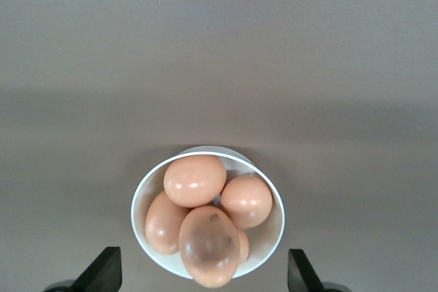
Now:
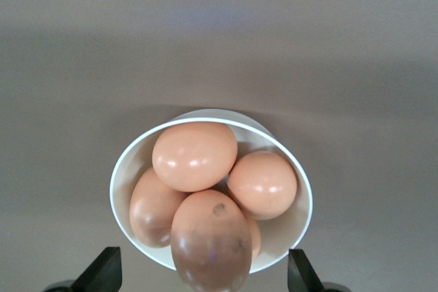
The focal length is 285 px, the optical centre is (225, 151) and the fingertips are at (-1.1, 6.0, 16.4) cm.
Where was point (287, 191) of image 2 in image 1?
[265, 203]
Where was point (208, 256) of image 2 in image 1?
[207, 251]
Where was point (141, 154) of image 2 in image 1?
[154, 183]
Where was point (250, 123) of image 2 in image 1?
[235, 155]
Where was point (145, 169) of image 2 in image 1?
[156, 194]
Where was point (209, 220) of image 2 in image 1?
[206, 225]
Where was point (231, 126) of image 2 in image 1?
[221, 157]
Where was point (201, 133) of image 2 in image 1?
[199, 163]
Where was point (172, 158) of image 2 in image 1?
[178, 182]
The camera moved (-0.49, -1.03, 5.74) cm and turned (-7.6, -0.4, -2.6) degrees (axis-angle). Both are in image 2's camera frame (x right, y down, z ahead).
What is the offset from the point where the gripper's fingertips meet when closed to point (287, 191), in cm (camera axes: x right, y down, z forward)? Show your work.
Match in image 1: (265, 203)
Lens distortion: small
With the camera's turn undone = (265, 203) rotated by (7.6, 0.4, 2.6) degrees = (265, 166)
Parallax in y = 166 - 191 = -25 px
Pixels from centre = 166 - 151 = 15 px
Depth = (focal length * move down - pixels from centre * move ahead) / parallax = (285 * (-1.03) - 15 * 5.74) / (-25) = (-293.55 - 86.1) / (-25) = -379.65 / (-25) = 15.2 cm
Right of the camera = (x - centre x) * depth / focal length = (287 - 225) * 15.2 / 285 = 3.3 cm
Down from the camera = (y - centre y) * depth / focal length = (191 - 151) * 15.2 / 285 = 2.1 cm
Offset = (right, down, depth) - fingertips = (3.3, 2.1, 15.2) - (-1.1, 6.0, 16.4) = (4.4, -3.9, -1.2) cm
Would closing now pinch that exact spot? no
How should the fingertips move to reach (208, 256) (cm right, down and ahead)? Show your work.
Match in image 1: (207, 251)
Lens distortion: small
With the camera's turn undone = (207, 251) rotated by (7.6, 0.4, 2.6) degrees = (206, 209)
Parallax in y = 209 - 256 = -47 px
Pixels from centre = 209 - 151 = 58 px
Depth = (focal length * move down - pixels from centre * move ahead) / parallax = (285 * (-1.03) - 58 * 5.74) / (-47) = (-293.55 - 332.92) / (-47) = -626.47 / (-47) = 13.3 cm
Right of the camera = (x - centre x) * depth / focal length = (208 - 225) * 13.3 / 285 = -0.8 cm
Down from the camera = (y - centre y) * depth / focal length = (256 - 151) * 13.3 / 285 = 4.9 cm
Offset = (right, down, depth) - fingertips = (-0.8, 4.9, 13.3) - (-1.1, 6.0, 16.4) = (0.3, -1.1, -3.1) cm
Would closing now pinch that exact spot? maybe
